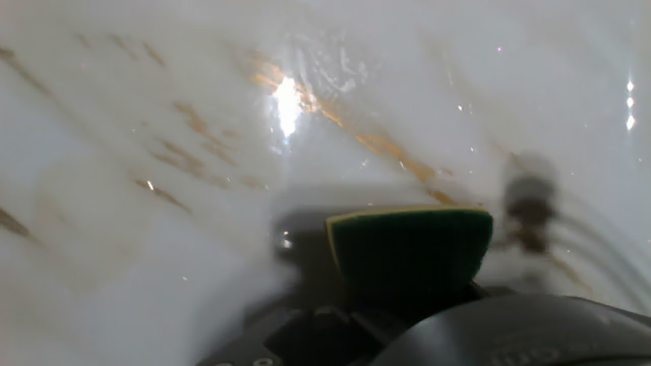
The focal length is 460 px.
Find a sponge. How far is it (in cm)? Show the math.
Location: (408, 250)
Endpoints: (408, 208), (413, 296)
Size in the image = √((413 - 408)² + (296 - 208)²) = 88 px
True size ≈ 3.0 cm
Distance = focal length × true size / size in the image = 460 × 3.0 / 88 = 15.7 cm
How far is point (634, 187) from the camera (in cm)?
23.1
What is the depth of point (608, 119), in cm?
22.9
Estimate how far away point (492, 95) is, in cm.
22.5
